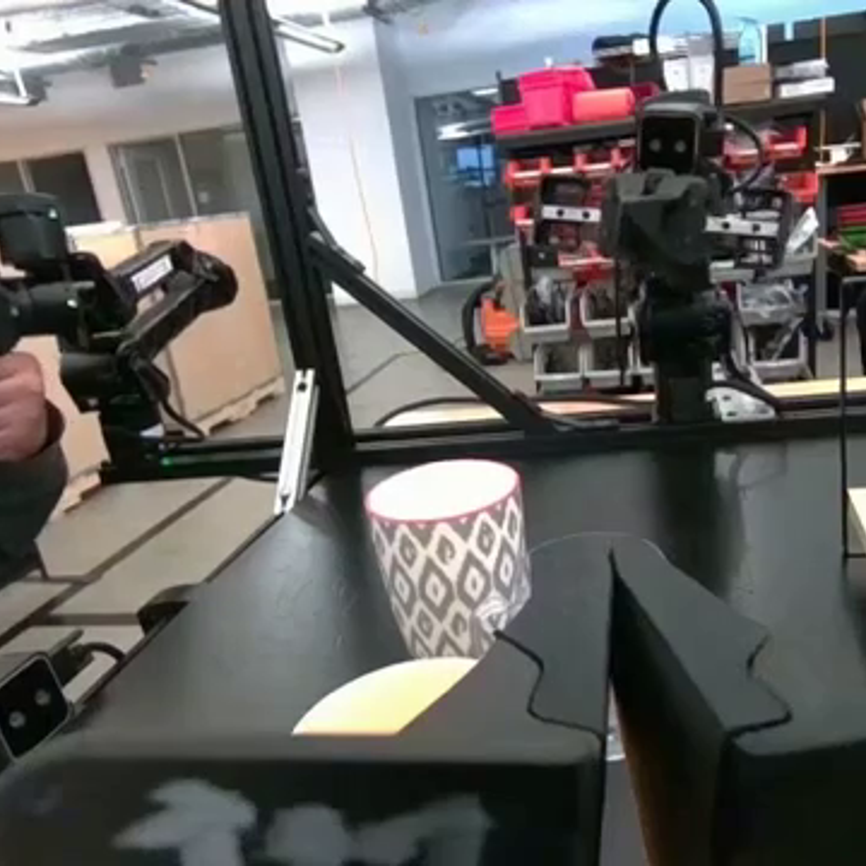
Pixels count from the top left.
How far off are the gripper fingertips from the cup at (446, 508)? I estimate 21.5 centimetres.
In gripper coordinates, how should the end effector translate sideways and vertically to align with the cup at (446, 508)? Shift 4.6 centimetres to the left and 8.3 centimetres down.
